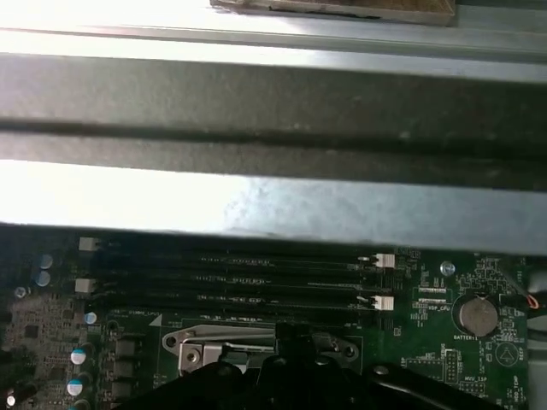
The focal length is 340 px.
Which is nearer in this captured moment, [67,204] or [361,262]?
[67,204]

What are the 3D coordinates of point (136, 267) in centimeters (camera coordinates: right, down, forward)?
(-7.2, 3.1, 18.0)

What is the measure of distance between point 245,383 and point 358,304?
0.091 meters

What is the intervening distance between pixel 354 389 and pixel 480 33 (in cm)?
24.5

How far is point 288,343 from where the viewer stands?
133 millimetres

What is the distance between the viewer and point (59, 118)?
0.116ft

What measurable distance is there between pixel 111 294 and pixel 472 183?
0.183 m

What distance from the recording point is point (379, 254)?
16.6 cm

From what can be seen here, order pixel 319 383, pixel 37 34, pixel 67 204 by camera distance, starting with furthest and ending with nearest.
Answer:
pixel 37 34 > pixel 319 383 > pixel 67 204

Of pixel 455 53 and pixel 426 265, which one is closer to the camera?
pixel 426 265

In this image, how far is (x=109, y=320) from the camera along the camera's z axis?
0.178m

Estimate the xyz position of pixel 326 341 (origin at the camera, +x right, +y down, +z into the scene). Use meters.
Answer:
(0.029, 0.069, 0.176)

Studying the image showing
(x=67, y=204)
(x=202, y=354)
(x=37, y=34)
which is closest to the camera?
(x=67, y=204)

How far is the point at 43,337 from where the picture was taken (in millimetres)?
177

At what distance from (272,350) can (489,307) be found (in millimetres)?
116

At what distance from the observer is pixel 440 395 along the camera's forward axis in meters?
0.092

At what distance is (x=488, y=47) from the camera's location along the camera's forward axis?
22.5cm

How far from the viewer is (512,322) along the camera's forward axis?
7.11 inches

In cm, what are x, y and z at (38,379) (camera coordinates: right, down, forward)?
(-12.2, 8.9, 17.5)

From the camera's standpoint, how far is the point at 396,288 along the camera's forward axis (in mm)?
182

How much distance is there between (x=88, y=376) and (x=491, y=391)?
0.694 ft

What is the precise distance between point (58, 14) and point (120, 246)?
6.54 inches

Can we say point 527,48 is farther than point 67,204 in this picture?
Yes
